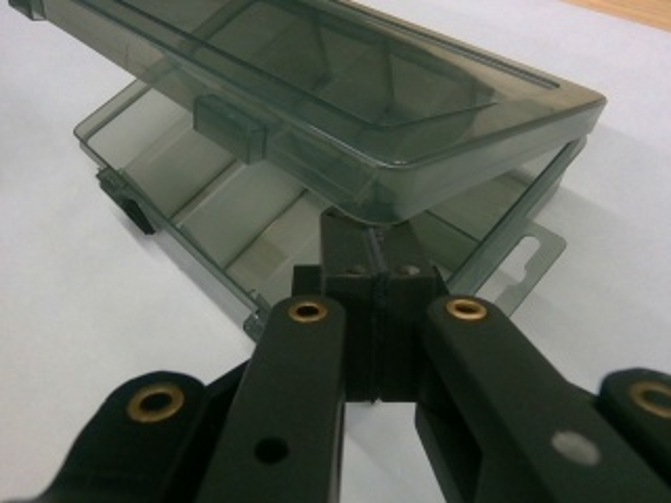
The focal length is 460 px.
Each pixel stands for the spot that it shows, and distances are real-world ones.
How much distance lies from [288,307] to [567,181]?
174 millimetres

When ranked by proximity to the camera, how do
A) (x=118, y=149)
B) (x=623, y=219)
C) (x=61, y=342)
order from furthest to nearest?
(x=118, y=149) → (x=61, y=342) → (x=623, y=219)

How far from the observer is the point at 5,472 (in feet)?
0.617

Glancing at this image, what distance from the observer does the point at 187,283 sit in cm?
21.7

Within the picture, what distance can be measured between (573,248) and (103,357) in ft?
0.692

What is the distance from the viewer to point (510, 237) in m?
0.155

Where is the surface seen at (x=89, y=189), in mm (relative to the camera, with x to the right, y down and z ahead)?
(-144, -36, 263)

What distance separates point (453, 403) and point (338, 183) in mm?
49

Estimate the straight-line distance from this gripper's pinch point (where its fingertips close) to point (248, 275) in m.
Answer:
0.109

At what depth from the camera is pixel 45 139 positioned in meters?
0.295

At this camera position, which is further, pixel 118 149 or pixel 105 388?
pixel 118 149

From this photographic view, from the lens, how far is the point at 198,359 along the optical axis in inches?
7.73

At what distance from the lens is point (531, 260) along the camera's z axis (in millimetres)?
152

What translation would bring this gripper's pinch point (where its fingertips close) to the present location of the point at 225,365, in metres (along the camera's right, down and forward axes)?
(-0.053, 0.042, 0.081)

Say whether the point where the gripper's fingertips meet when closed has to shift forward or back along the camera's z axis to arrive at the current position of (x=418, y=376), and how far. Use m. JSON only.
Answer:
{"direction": "back", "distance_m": 0.029}

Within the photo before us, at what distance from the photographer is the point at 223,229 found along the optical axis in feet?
0.652

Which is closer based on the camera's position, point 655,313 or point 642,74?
point 655,313

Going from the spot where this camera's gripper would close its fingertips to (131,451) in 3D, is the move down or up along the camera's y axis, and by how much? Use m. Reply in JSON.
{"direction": "down", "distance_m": 0.016}

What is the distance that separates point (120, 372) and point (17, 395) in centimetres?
5.2

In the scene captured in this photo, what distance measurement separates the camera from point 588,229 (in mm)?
191

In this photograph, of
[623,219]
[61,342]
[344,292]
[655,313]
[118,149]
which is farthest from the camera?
[118,149]

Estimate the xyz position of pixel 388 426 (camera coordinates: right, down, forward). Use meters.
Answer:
(0.020, 0.065, 0.169)

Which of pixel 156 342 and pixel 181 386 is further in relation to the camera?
pixel 156 342

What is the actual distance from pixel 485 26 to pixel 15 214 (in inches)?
11.68

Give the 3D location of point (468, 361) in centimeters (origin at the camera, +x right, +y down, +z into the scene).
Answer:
(1.8, 1.5, 6.4)

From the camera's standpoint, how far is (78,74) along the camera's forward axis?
32.5 centimetres

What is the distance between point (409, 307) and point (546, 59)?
217mm
